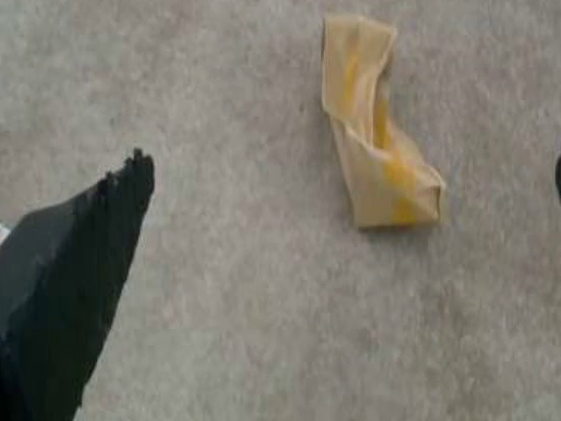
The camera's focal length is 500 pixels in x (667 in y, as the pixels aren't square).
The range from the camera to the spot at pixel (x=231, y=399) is 36.7 cm.
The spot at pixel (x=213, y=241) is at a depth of 42.6 cm.
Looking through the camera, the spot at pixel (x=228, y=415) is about 36.2 cm away.
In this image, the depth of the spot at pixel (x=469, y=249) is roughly 43.4 cm.
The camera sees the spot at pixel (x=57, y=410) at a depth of 8.3 cm.
